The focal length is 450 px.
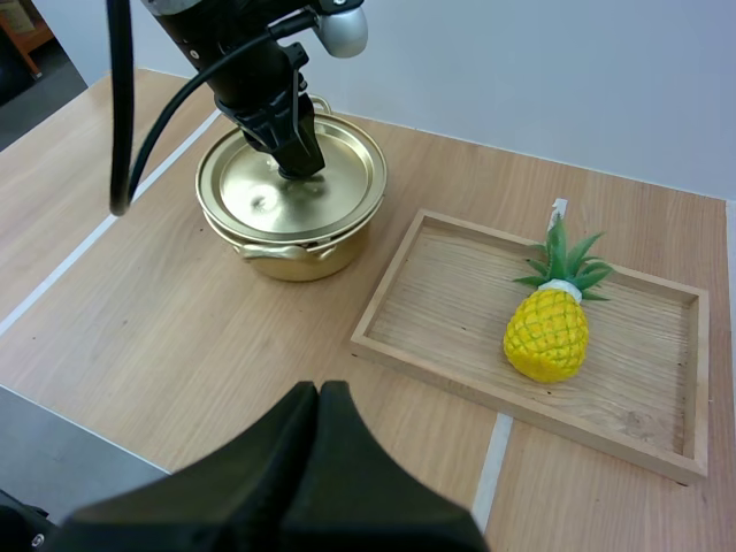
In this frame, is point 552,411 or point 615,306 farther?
point 615,306

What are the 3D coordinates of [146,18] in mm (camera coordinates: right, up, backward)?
(-304, 350, -591)

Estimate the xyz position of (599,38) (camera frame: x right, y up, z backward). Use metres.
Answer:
(0.202, 0.216, -0.394)

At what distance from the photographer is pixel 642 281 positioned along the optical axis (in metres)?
0.383

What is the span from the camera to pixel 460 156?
51.9 cm

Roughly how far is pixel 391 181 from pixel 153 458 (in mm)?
351

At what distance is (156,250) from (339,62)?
0.978 feet

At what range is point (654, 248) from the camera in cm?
42.9

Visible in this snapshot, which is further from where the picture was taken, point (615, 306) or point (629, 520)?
point (615, 306)

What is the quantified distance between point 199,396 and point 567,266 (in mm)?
314

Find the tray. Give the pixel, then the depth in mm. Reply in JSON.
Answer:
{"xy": [460, 312], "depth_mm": 388}

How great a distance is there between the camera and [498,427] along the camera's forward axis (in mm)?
337

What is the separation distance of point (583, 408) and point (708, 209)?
27.9 centimetres

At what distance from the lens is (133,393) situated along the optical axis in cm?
36.5

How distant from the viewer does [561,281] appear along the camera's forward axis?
342 millimetres

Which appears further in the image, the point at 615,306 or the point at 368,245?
the point at 368,245

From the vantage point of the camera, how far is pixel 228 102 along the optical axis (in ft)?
0.989

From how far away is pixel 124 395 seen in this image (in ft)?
1.198
